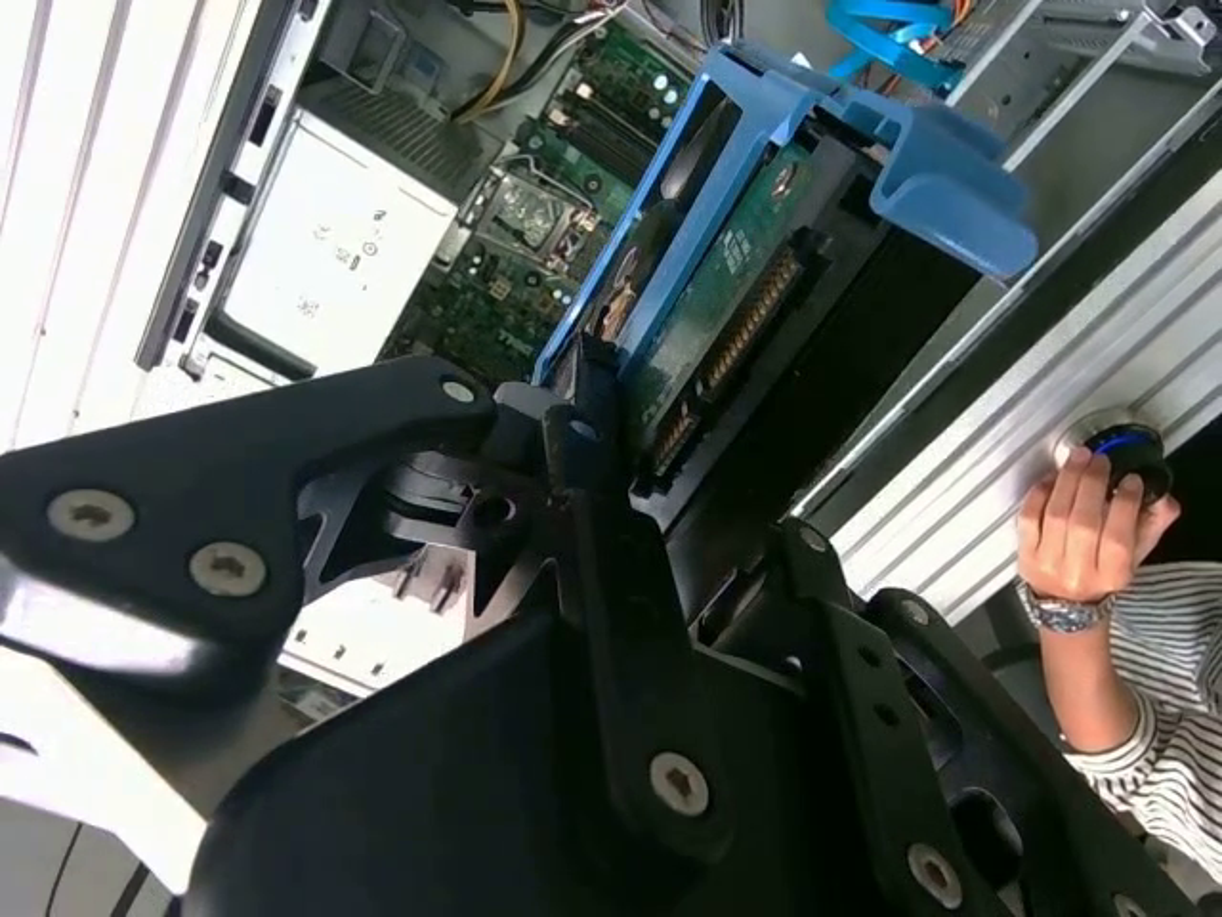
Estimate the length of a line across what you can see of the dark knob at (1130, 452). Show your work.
Physical span ≈ 6.0 cm
Endpoints: (1113, 426), (1159, 497)
Span in the image = √((1159 - 1113)² + (497 - 426)²) = 85 px
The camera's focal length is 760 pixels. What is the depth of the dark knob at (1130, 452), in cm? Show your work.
Distance from the camera = focal length × physical span / span in the image = 760 × 6.0 / 85 = 53.6 cm
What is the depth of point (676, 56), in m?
0.44
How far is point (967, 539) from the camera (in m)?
0.64
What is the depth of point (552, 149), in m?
0.46
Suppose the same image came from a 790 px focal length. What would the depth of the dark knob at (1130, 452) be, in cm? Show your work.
Distance from the camera = focal length × physical span / span in the image = 790 × 6.0 / 85 = 55.8 cm
